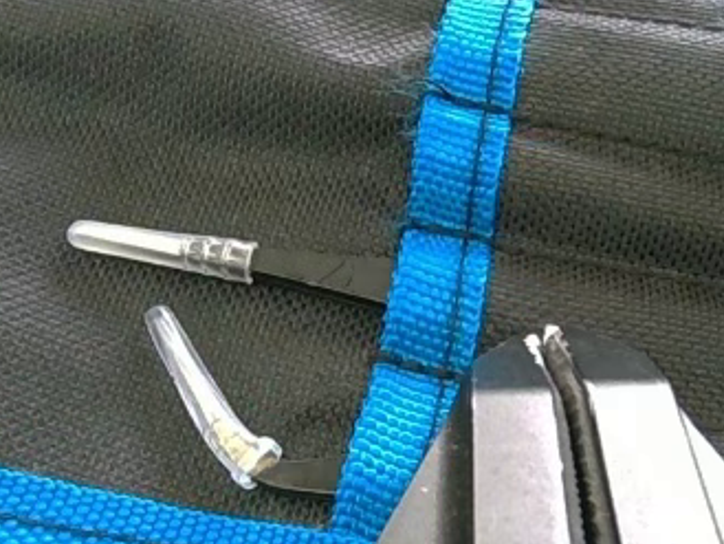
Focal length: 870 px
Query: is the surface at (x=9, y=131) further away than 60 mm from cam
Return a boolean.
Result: True
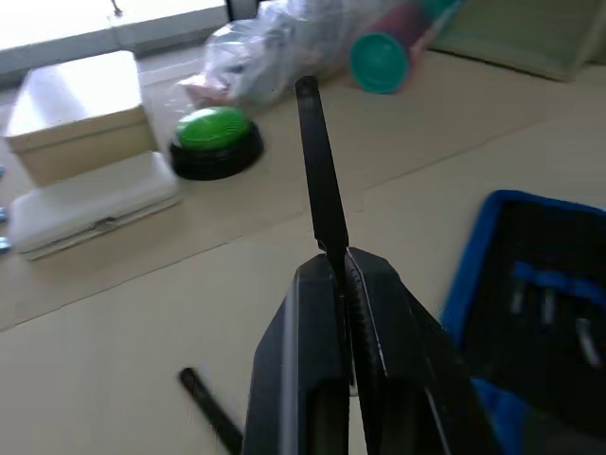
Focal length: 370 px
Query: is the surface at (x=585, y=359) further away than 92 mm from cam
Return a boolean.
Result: True
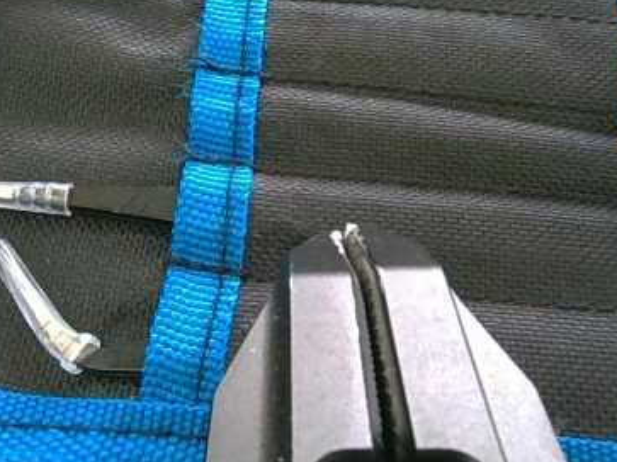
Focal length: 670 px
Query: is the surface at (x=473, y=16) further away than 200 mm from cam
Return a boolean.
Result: False
